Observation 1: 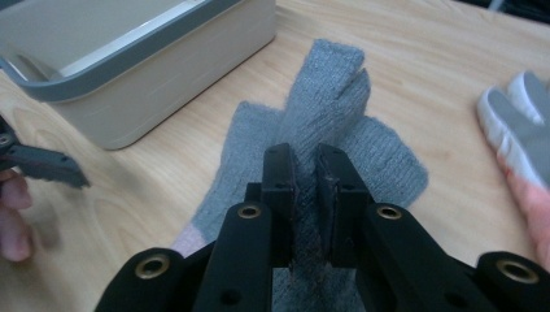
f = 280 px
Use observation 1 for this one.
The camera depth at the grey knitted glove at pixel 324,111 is 11.6cm.
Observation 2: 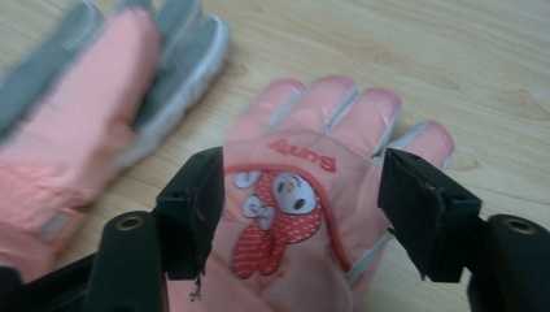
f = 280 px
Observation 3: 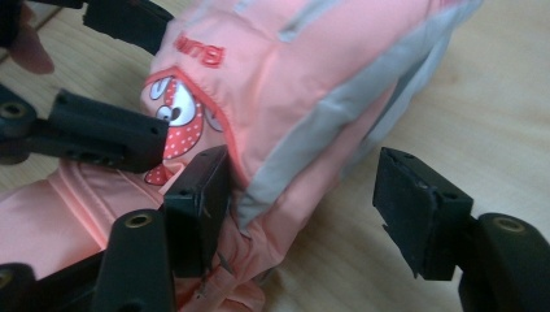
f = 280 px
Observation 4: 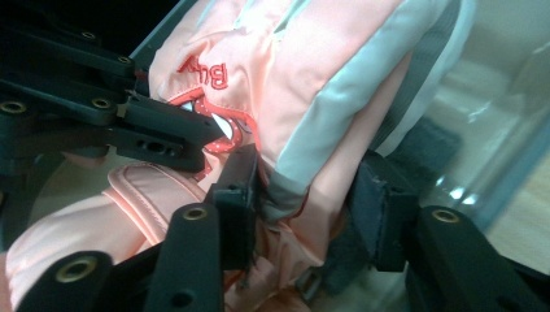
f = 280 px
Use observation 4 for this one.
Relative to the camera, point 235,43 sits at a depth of 10.5cm.
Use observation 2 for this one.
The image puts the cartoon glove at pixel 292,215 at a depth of 14.0cm.
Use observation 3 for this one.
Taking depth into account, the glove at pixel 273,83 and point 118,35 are 10.7cm apart.
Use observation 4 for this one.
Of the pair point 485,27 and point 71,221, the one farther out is point 485,27.
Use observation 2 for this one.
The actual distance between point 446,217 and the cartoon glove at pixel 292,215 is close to 8.2cm.
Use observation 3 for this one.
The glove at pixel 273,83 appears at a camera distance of 8.6cm.
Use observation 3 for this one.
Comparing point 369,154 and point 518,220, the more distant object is point 369,154.
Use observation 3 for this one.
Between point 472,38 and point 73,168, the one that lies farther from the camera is point 472,38.
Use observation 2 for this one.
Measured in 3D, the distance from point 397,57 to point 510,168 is 10.8cm.
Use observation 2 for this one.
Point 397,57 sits 21.6cm from the camera.
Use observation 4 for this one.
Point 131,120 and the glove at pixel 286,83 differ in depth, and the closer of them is the glove at pixel 286,83.
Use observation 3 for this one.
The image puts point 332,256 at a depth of 13.6cm.
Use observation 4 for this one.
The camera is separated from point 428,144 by 17.0cm.
